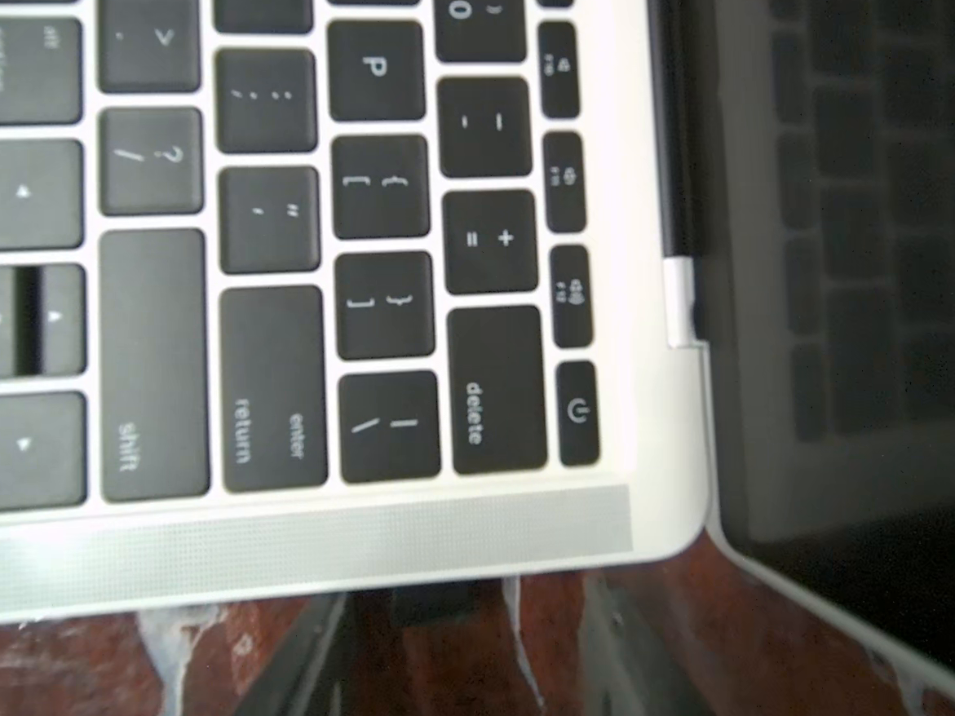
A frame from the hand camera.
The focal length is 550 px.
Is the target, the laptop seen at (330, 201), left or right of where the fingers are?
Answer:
Left, no doubt.
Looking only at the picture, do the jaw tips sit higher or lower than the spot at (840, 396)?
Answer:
In the picture, the jaw tips appear lower than the spot at (840, 396).
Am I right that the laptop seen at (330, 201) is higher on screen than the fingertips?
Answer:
Yes.
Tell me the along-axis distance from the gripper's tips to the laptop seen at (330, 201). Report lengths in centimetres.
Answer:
About 2.7 centimeters.
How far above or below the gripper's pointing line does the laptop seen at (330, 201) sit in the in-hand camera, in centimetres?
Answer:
It's 6.0 centimeters up.
